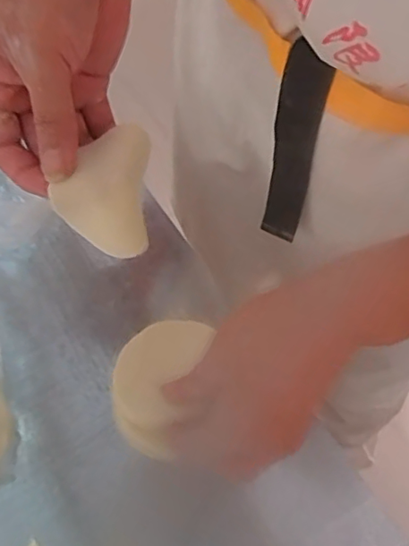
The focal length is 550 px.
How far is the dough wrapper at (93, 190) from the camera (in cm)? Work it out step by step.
Edges: (119, 124), (119, 258)
Real size ≈ 8.3 cm
Apparent size = 258 - 124 = 134 px
Depth = focal length × real size / apparent size = 550 × 8.3 / 134 = 34.1 cm
